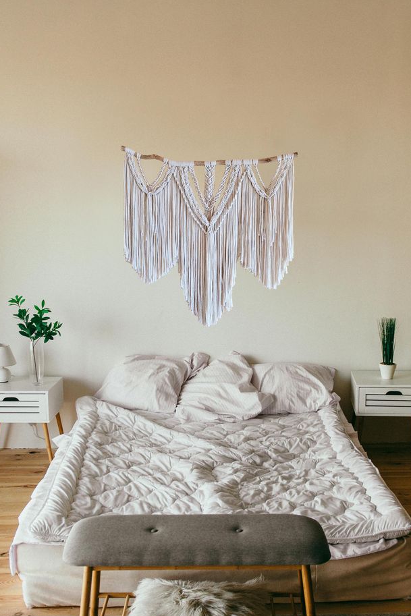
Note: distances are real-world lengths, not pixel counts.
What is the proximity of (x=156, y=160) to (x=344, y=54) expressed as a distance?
1.25 meters

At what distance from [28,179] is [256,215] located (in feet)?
5.16

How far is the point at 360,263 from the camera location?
392 cm

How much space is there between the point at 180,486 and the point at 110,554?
0.80 metres

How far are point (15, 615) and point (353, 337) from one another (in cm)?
248

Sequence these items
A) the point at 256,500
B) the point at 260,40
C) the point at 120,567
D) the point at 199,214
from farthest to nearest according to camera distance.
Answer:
the point at 260,40 > the point at 199,214 > the point at 256,500 > the point at 120,567

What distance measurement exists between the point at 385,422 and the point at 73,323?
2.02 meters

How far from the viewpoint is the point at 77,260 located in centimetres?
393

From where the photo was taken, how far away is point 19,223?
390 cm

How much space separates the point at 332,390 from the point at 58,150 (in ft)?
7.11

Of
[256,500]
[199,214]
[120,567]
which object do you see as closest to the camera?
[120,567]

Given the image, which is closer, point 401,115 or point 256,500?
point 256,500

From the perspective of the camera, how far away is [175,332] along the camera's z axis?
13.0 feet

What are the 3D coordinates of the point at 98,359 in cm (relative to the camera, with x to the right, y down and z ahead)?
(-66, 32, 400)

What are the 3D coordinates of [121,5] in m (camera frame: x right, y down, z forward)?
(-0.48, -1.74, 3.80)

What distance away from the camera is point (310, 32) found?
12.5 ft

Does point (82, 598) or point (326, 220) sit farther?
point (326, 220)

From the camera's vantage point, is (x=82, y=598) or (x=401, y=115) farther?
(x=401, y=115)

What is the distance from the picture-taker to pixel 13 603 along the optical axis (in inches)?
91.7

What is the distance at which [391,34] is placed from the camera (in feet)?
12.4

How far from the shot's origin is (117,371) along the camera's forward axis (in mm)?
3821

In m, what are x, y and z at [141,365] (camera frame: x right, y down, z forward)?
(-0.37, 0.34, 3.79)

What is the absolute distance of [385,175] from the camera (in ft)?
12.7
